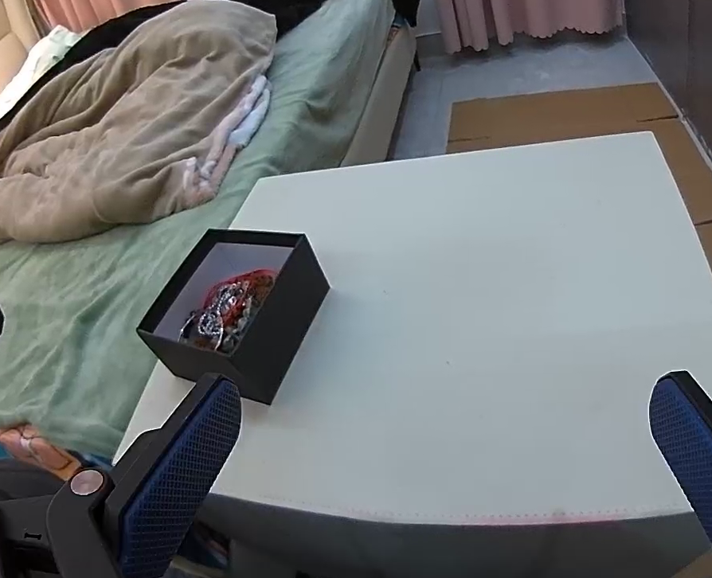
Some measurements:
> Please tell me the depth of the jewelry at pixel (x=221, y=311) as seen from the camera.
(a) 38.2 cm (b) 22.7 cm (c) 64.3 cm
(a)
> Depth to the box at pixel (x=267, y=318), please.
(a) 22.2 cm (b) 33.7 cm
(b)
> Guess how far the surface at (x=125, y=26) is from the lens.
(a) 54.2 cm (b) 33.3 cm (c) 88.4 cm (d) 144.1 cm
(c)
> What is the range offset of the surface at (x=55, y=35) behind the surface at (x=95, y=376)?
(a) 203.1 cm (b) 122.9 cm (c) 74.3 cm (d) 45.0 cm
(c)
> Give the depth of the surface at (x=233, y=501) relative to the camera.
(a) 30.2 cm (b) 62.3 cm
(a)
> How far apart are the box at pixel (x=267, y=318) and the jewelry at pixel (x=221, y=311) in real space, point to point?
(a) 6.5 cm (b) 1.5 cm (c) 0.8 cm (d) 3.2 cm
(a)
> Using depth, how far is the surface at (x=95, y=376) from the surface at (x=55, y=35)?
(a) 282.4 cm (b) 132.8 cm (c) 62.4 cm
(b)
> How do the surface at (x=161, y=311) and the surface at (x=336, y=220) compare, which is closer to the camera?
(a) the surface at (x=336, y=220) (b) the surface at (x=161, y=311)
(b)
